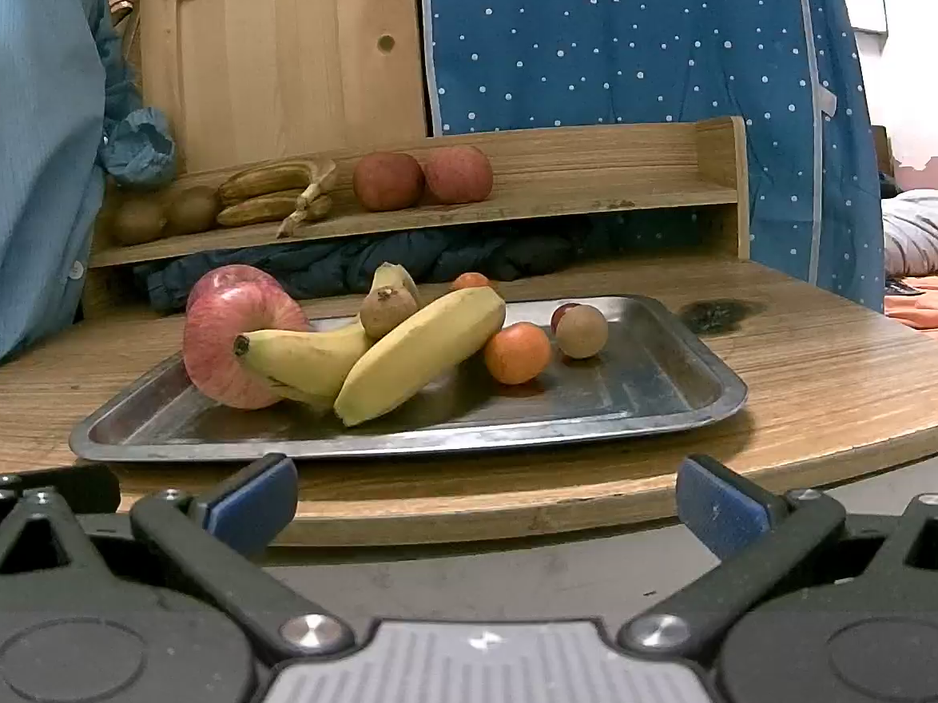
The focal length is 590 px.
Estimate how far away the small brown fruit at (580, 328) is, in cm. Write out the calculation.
True size ≈ 2.9 cm
Endpoints: (580, 303), (580, 359)
Size in pixels = 359 − 303 = 56 px
Distance from the camera = focal length × true size ÷ size in pixels = 590 × 2.9 ÷ 56 = 30.6 cm
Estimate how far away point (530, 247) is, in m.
0.536
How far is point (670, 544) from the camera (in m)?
0.183
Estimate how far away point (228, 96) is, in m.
0.613
